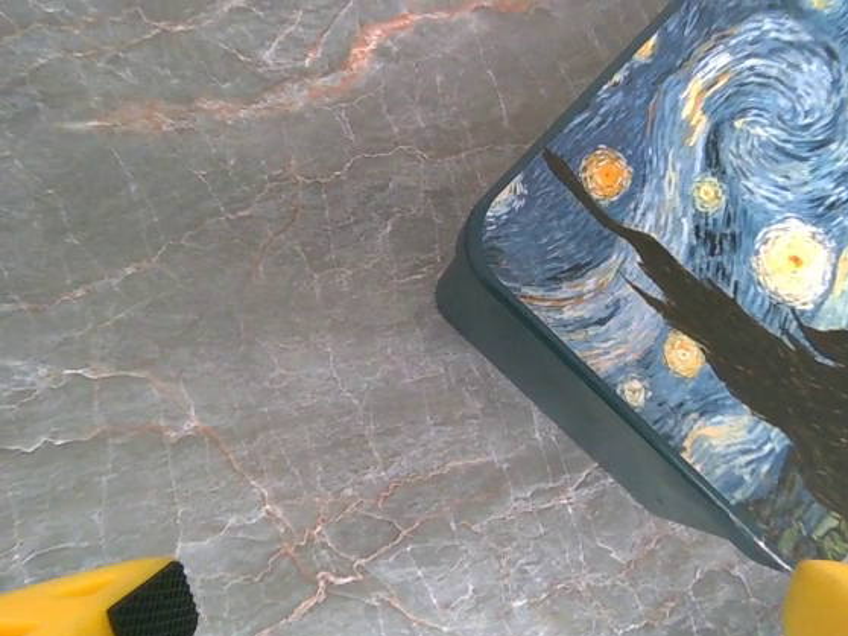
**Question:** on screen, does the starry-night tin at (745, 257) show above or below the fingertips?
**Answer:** above

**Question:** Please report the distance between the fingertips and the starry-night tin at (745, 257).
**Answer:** ~10.6 centimeters

